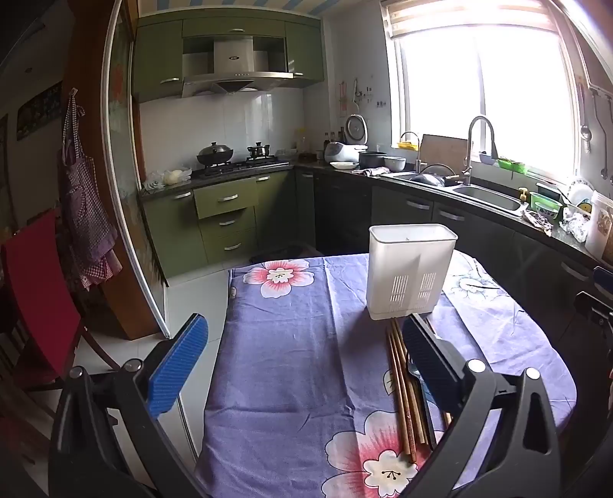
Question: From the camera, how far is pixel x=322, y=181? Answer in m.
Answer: about 1.677 m

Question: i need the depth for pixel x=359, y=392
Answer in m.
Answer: about 0.278 m

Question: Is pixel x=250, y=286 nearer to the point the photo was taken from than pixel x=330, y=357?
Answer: nope

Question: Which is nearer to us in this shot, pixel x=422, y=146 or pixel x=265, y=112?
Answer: pixel x=422, y=146

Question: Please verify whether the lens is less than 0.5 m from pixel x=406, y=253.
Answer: yep

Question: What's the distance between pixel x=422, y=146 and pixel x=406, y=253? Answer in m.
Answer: about 1.484 m

